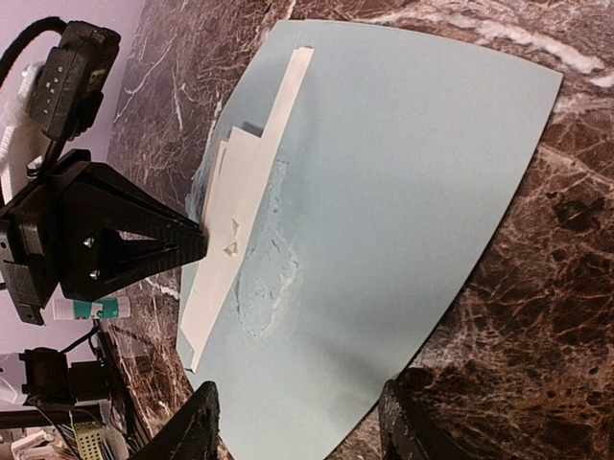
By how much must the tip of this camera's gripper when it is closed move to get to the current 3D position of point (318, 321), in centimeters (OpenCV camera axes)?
(0.7, -1.9, 2.2)

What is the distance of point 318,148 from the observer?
12.1 centimetres

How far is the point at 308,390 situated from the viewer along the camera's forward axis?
0.384 ft

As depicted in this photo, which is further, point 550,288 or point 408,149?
point 408,149

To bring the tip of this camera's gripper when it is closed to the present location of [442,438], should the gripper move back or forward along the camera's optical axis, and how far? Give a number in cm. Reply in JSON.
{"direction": "back", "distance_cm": 3.4}

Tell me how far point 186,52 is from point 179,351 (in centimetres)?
24.1

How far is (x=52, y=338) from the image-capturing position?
52.5 centimetres

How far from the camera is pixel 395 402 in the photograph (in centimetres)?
7.7

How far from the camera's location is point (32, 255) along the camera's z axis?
11.7 cm

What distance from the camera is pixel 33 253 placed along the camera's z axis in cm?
11.5

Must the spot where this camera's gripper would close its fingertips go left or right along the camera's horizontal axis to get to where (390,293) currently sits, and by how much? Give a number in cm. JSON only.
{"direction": "right", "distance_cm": 2.8}

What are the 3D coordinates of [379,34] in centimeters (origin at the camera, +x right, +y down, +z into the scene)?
(3.0, -7.1, 10.2)

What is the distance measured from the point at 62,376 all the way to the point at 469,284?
49.9cm

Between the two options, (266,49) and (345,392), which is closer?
(345,392)

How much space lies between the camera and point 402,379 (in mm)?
92

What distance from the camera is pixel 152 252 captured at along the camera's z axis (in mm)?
171

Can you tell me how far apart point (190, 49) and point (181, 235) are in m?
0.174

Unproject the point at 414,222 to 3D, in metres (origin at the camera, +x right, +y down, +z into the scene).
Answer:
(0.034, -0.002, 0.091)

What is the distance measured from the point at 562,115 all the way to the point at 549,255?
0.035 m

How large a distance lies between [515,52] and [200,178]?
0.581 feet

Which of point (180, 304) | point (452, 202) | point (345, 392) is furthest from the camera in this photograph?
point (180, 304)

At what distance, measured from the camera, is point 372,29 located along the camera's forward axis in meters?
0.104

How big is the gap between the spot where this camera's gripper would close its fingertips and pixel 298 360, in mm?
28

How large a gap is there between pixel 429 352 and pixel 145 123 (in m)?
0.341

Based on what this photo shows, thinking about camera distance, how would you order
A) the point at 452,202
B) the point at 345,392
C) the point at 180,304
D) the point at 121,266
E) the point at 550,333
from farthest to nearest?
the point at 180,304 > the point at 121,266 > the point at 345,392 > the point at 452,202 > the point at 550,333

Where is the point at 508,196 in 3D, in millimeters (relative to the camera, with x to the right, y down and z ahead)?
(53, -9, 71)

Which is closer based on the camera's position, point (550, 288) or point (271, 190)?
point (550, 288)
